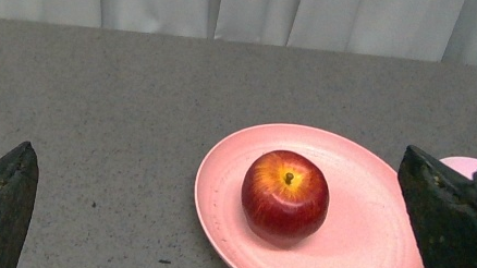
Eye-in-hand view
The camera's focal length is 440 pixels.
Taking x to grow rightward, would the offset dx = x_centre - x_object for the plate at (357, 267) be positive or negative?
negative
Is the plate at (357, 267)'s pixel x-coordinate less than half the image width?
no
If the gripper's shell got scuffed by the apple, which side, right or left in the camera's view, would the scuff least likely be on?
left
